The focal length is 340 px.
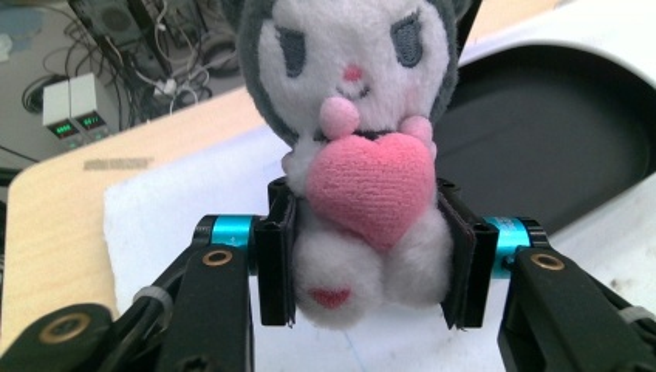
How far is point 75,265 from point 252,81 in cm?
27.8

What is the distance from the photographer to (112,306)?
0.786 ft

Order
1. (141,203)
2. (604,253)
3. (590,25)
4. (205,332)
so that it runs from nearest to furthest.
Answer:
1. (205,332)
2. (604,253)
3. (141,203)
4. (590,25)

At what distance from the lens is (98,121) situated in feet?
3.595

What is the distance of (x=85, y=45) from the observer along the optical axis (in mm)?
1585

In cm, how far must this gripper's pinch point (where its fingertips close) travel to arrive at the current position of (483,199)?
17.8

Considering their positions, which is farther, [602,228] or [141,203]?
[141,203]

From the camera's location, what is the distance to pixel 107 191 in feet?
0.927

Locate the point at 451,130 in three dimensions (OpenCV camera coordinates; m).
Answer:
(0.107, -0.048, 0.292)

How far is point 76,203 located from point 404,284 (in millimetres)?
329

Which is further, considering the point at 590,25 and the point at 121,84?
the point at 121,84

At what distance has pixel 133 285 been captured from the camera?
0.774ft

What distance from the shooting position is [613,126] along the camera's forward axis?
11.14 inches

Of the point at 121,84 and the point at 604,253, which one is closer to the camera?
the point at 604,253

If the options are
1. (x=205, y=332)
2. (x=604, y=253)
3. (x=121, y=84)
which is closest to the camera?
(x=205, y=332)

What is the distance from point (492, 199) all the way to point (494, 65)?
137mm

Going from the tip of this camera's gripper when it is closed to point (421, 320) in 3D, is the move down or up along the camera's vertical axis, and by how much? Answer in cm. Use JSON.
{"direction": "down", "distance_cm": 7.7}

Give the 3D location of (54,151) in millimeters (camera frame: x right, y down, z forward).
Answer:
(-1033, -132, 1258)

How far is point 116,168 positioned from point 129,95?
117.8 centimetres

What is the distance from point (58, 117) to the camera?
1058mm

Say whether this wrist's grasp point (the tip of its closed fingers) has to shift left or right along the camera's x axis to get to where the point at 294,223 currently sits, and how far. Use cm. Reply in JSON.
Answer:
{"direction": "left", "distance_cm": 1.7}

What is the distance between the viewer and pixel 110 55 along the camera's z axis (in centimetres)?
122.2

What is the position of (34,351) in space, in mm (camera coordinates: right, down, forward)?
(-42, 24, 48)

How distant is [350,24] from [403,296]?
57 millimetres

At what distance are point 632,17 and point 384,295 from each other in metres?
0.475

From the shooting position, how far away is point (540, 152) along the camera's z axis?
0.274m

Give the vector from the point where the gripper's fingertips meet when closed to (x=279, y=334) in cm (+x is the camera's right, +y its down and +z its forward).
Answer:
(-4.1, 8.6, 10.0)
